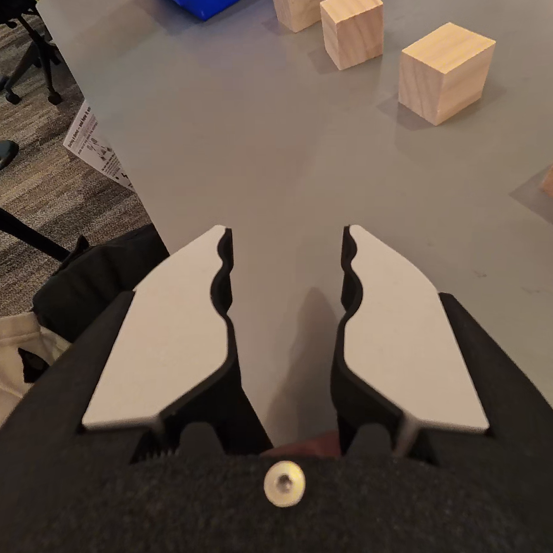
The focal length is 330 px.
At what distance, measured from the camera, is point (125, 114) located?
324 millimetres

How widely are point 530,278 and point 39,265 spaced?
158.8cm

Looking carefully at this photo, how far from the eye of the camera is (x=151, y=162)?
0.28 meters

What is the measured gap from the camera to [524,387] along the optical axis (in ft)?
0.22

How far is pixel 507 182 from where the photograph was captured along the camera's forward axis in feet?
0.61

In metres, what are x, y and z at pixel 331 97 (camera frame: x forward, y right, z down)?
(0.258, 0.045, -0.147)

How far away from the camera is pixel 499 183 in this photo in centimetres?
18.7

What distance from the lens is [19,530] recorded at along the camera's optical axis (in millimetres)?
52

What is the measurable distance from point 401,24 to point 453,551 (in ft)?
1.18

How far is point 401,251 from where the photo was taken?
18.6cm

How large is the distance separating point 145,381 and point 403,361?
0.178 feet

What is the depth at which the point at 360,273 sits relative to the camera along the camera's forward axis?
0.10 metres

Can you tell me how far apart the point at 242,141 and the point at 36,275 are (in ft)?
4.59

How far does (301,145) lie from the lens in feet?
0.80

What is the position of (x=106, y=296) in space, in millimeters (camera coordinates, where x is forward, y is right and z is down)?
(411, -203, 21)

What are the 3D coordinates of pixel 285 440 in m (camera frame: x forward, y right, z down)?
(0.162, 0.005, 0.075)
